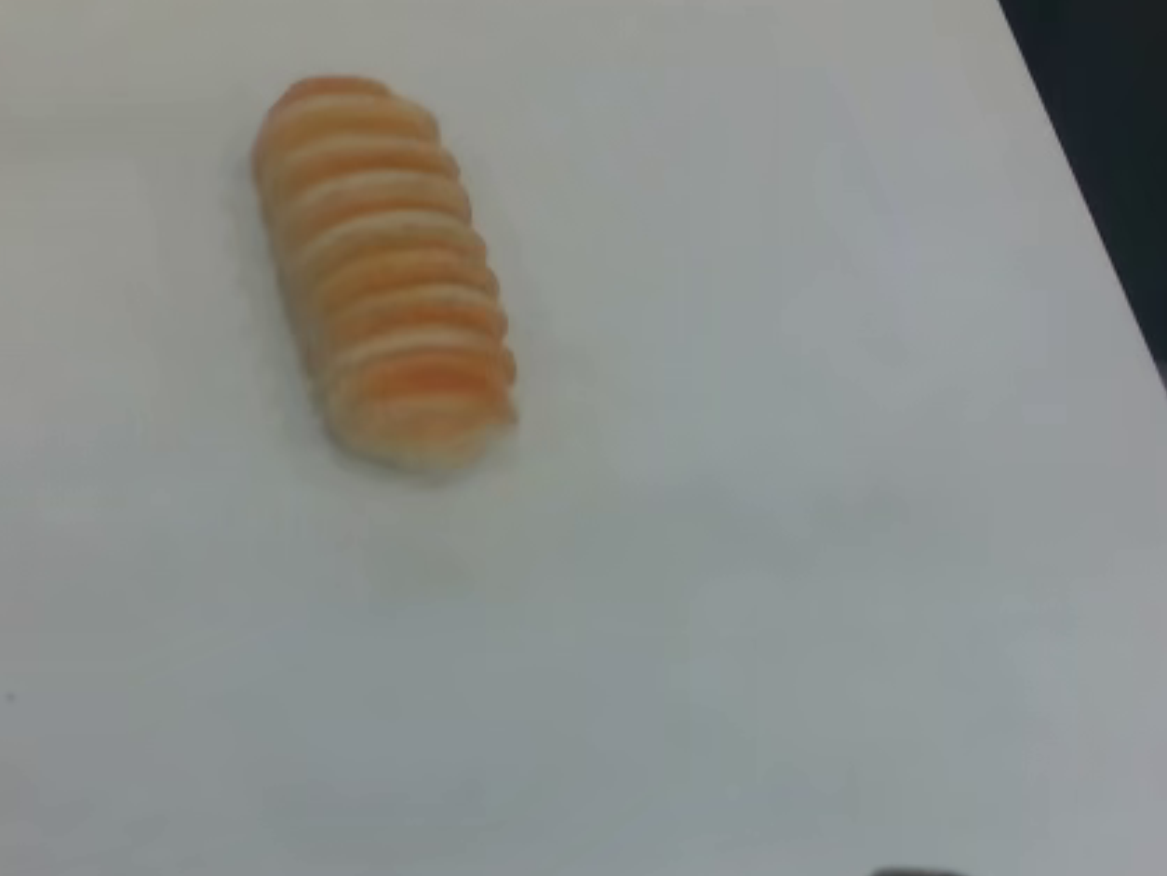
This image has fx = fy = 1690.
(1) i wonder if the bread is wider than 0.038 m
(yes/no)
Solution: Yes.
